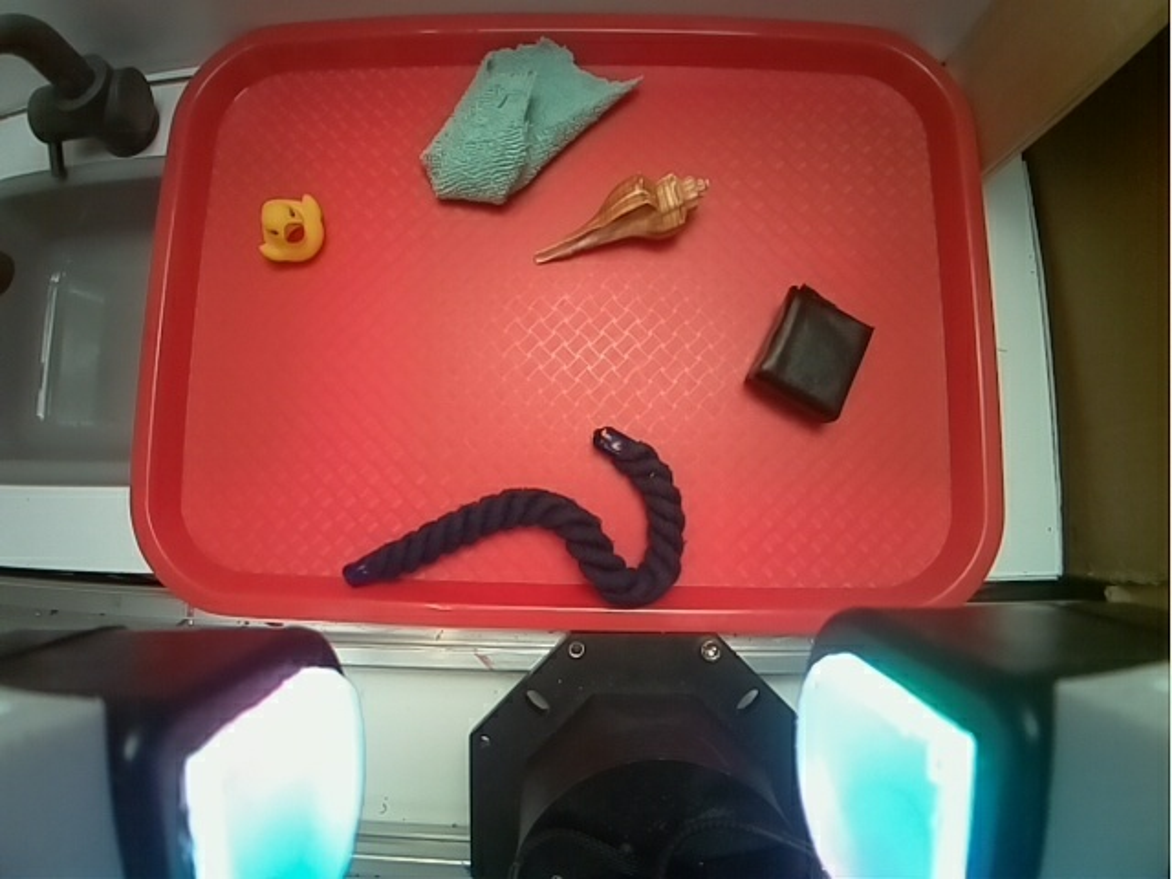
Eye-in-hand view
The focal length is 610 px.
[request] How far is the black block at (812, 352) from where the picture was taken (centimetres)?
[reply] 27 cm.
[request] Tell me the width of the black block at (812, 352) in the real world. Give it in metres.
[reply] Around 0.04 m across.
